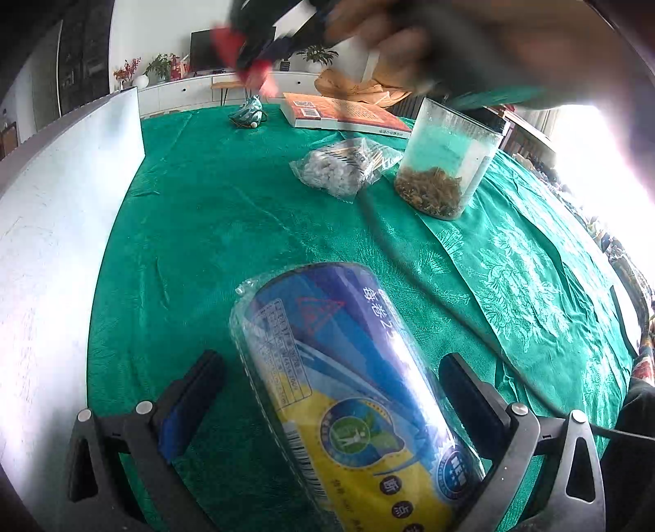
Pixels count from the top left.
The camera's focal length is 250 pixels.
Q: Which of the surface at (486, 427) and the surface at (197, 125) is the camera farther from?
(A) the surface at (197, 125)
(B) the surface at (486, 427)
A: A
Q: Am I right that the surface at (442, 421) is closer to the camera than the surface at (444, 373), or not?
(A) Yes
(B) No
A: A
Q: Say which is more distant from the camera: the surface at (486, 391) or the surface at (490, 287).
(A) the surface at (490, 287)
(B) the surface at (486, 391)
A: A
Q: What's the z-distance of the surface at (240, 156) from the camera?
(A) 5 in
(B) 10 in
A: B
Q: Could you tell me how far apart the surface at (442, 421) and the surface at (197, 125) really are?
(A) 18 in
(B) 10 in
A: A
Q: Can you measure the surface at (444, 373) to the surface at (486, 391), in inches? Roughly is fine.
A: 1 in
